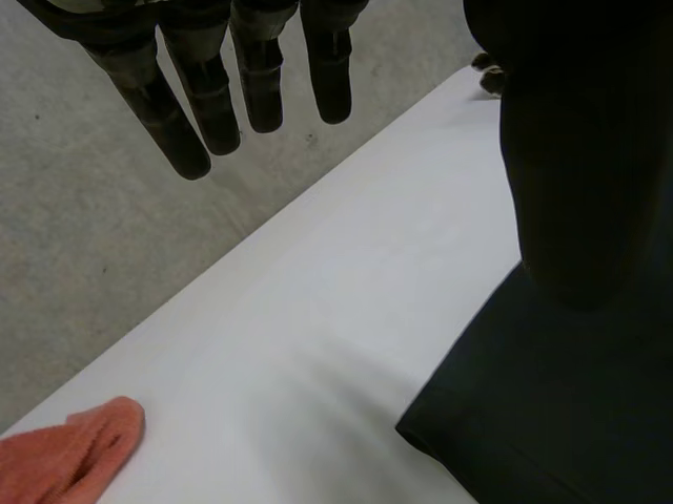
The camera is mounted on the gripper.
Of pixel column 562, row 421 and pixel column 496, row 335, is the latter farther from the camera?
Yes
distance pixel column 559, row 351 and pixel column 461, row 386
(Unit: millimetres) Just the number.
65
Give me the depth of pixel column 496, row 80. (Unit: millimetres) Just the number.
631
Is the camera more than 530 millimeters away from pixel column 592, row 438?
No
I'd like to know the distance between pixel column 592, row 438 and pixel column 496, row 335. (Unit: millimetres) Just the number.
85
